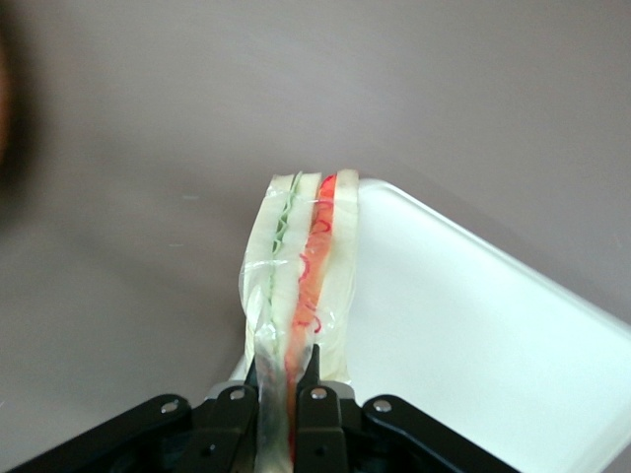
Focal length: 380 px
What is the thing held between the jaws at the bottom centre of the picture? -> A wrapped sandwich
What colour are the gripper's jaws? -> The gripper's jaws are black.
Which is the more faraway one, point (210, 164) or point (38, 411)? Reply in plain English. -> Between point (210, 164) and point (38, 411), the greater distance from the camera belongs to point (38, 411).
Camera-to-sandwich seen at (301, 286) range? Reply in plain English. -> The sandwich seen at (301, 286) has a depth from the camera of 150mm.
How far away does the cream tray seen at (472, 326) sit from the point where this was shot? Reply in plain English. -> The distance between the lens and the cream tray seen at (472, 326) is 347mm.
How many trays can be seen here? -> Just one
does the camera sit more than 800mm from point (563, 268)
(yes/no) -> No.
